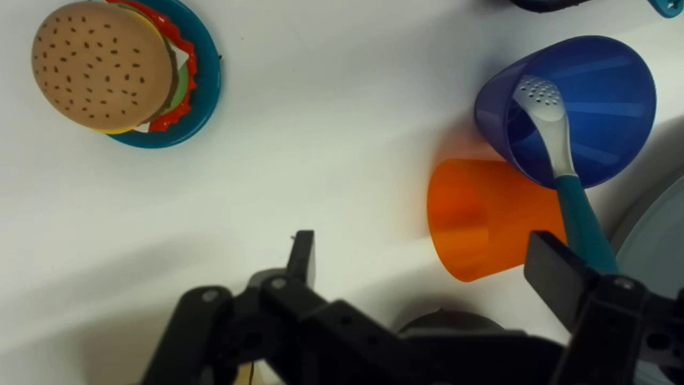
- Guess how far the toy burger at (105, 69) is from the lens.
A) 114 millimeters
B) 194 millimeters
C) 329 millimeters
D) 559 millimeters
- B) 194 millimeters
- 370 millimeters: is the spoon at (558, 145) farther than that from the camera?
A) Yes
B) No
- B) No
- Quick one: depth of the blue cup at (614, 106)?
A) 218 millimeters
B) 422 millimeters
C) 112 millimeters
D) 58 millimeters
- A) 218 millimeters
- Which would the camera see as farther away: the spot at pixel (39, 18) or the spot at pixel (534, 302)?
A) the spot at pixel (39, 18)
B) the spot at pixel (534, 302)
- B) the spot at pixel (534, 302)
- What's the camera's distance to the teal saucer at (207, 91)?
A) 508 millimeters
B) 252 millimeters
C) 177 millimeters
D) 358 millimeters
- B) 252 millimeters
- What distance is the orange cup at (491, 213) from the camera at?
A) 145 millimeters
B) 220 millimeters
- B) 220 millimeters
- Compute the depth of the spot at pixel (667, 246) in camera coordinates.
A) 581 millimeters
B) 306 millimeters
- B) 306 millimeters
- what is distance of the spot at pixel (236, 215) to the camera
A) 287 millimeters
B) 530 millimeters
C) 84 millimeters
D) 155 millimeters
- A) 287 millimeters
